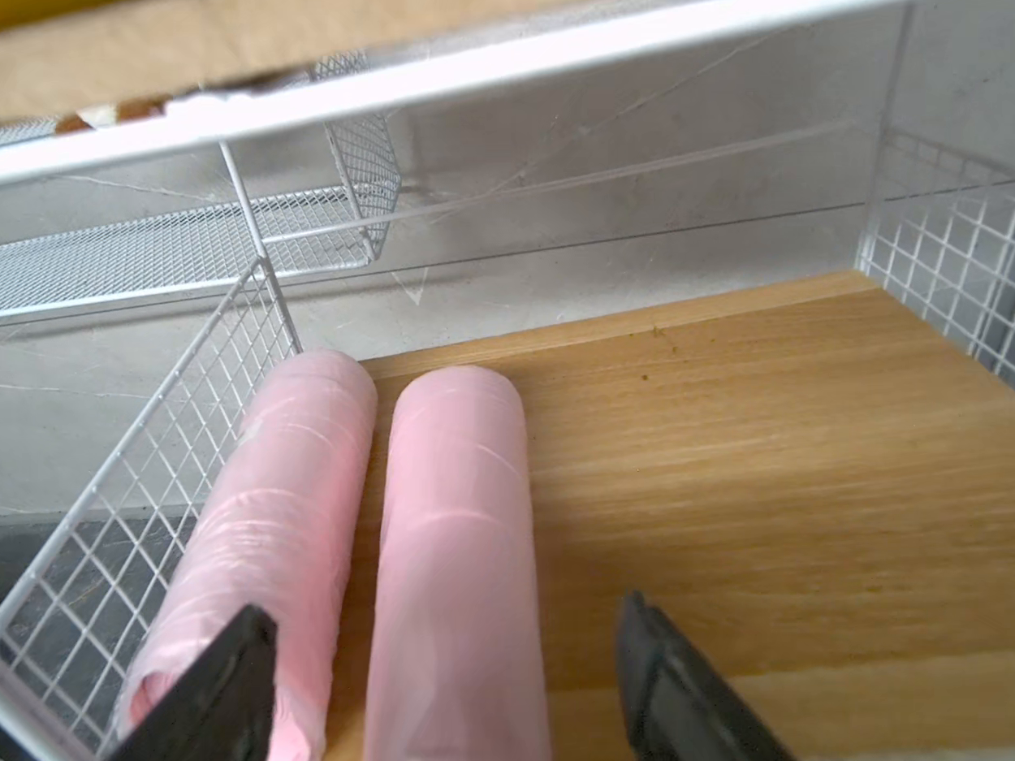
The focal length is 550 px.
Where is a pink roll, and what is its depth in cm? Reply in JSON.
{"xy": [455, 686], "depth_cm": 11.0}
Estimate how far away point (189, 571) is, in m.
0.142
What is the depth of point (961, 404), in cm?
19.5
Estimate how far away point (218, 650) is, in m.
0.081
